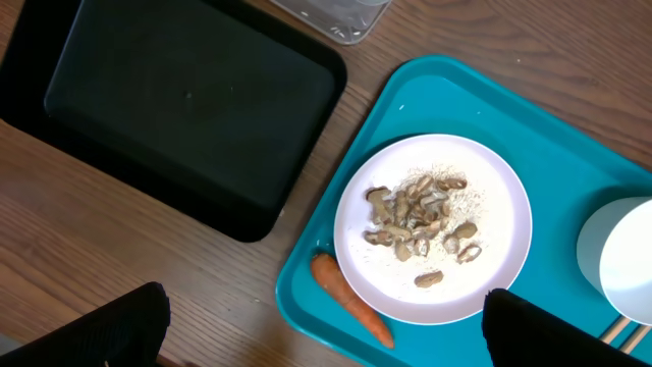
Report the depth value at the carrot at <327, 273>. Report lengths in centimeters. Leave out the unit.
31.1
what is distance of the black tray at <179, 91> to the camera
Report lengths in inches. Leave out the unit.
12.5
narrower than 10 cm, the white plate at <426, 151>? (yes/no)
No.
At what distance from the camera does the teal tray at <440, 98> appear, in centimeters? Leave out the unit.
31.2
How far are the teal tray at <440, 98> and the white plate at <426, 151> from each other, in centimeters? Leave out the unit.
5.2
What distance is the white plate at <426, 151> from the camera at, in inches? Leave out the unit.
12.3
